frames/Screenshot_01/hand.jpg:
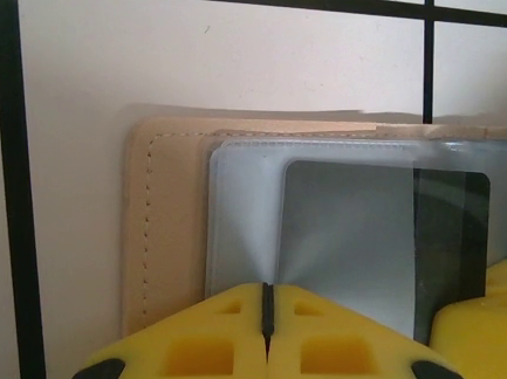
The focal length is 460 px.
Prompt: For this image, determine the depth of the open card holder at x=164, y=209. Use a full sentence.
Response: The camera is separated from the open card holder at x=164, y=209 by 0.088 metres.

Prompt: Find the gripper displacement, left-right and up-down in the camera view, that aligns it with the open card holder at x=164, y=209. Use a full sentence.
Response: The sideways and vertical offset from the gripper's axis to the open card holder at x=164, y=209 is 0.020 metres left and 0.022 metres up.

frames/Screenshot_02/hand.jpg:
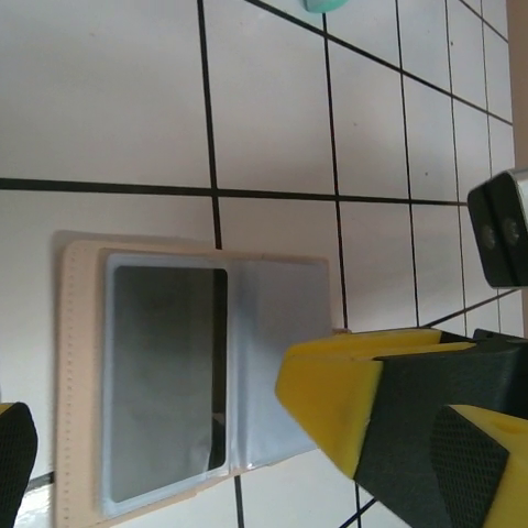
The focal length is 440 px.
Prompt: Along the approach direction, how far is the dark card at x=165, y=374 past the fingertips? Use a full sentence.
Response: Ignoring sideways offset, the dark card at x=165, y=374 is ahead of the fingertips along the gripper's pointing direction by 0.065 metres.

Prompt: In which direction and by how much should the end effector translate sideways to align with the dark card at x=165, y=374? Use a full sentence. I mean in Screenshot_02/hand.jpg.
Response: To be in line with the dark card at x=165, y=374, the fingertips should slide 0.026 metres left.

